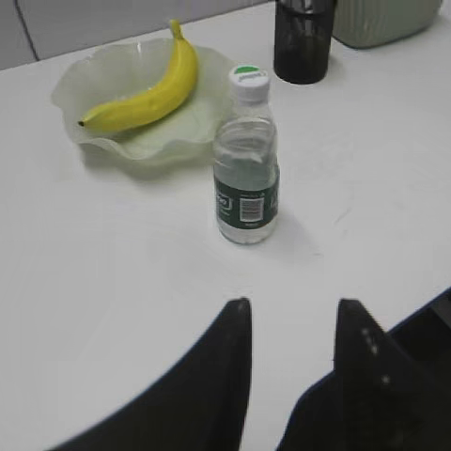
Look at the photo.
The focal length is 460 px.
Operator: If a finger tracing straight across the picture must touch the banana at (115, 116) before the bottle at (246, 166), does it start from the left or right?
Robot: left
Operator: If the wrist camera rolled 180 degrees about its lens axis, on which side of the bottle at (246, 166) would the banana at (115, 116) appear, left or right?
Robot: right
